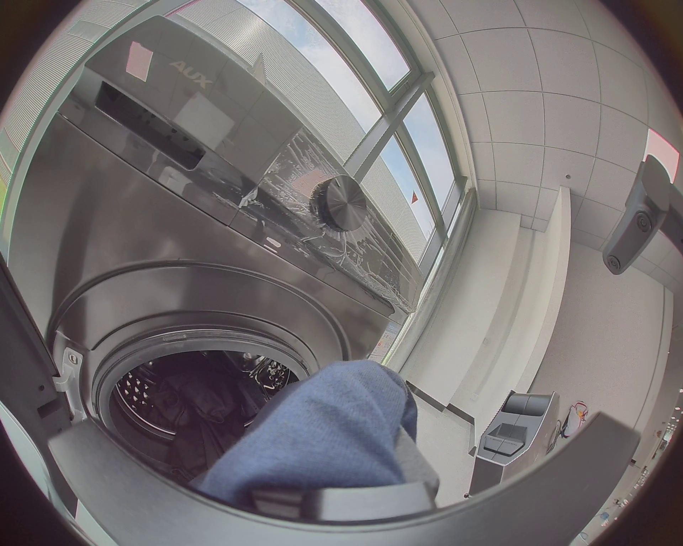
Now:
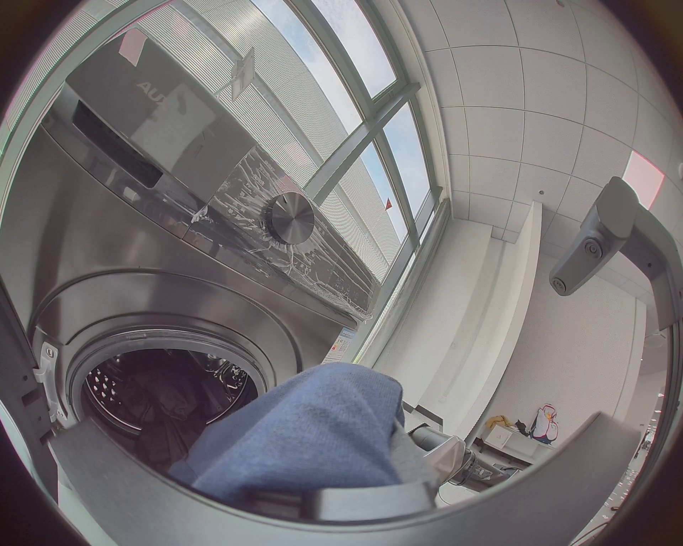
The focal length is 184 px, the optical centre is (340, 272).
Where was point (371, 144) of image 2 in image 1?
[393, 138]
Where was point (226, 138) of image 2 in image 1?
[272, 118]
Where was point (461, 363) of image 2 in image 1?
[494, 359]
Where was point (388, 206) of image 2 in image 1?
[414, 199]
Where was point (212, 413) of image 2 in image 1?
[249, 415]
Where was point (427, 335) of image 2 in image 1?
[458, 331]
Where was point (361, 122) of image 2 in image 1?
[380, 116]
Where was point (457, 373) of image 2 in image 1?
[489, 370]
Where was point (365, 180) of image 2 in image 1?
[386, 177]
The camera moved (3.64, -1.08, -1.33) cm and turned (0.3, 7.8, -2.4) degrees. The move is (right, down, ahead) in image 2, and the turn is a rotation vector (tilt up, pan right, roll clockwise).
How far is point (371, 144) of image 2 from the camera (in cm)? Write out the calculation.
In image 1: (393, 138)
Lens distortion: too large to triangulate
Estimated depth ≈ 124.9 cm
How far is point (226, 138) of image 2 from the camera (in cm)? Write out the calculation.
In image 1: (272, 118)
Lens distortion: too large to triangulate
Estimated depth ≈ 12.9 cm
